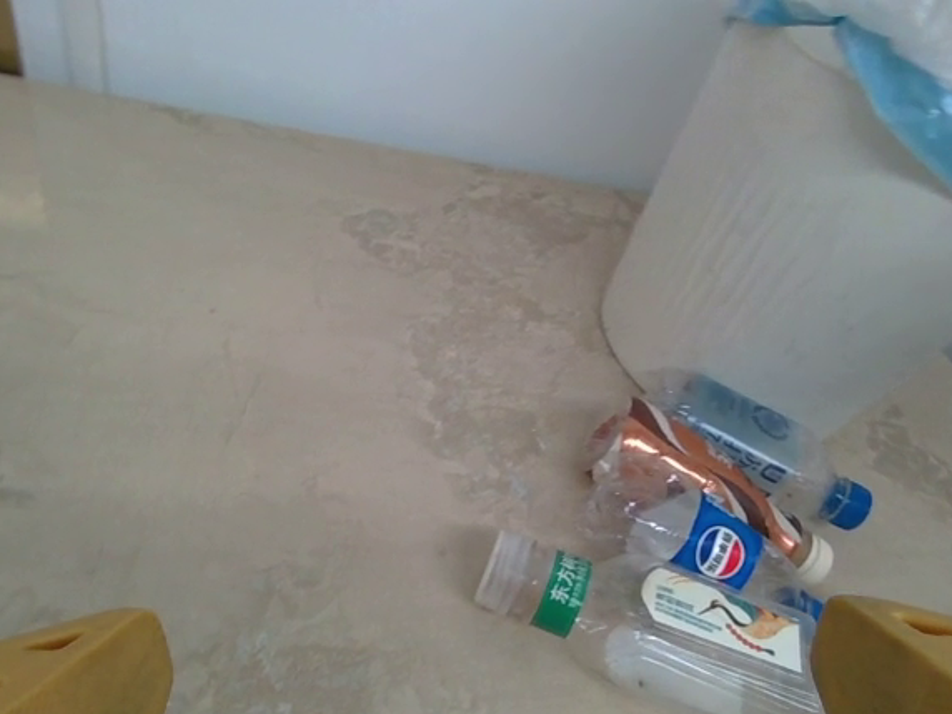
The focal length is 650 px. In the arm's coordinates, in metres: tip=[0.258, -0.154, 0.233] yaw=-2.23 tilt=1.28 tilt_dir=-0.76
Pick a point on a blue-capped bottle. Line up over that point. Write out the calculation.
Blue-capped bottle: at (776, 450)
Going straight down, the gripper lands: below the picture
Gap right in the picture ≈ 0.251 m
Gap up in the picture ≈ 0.233 m
Picture right, in the arm's axes = (cos(yaw), sin(yaw)) = (cos(-2.23), sin(-2.23)) = (-0.612, -0.790)
Picture up, in the arm's axes = (-sin(yaw), cos(yaw)) = (0.790, -0.612)
Move = gap right × picture right + gap up × picture up = 0.251 × (-0.612, -0.790) + 0.233 × (0.790, -0.612) = (0.030, -0.341) m
Goal = tip + move = (0.258, -0.154) + (0.030, -0.341) = (0.288, -0.495) m
Length of the move = √(0.030² + (-0.341)²) = 0.342 m
Lined up before the move (within 0.02 m)? 0.342 ≥ 0.02, so no
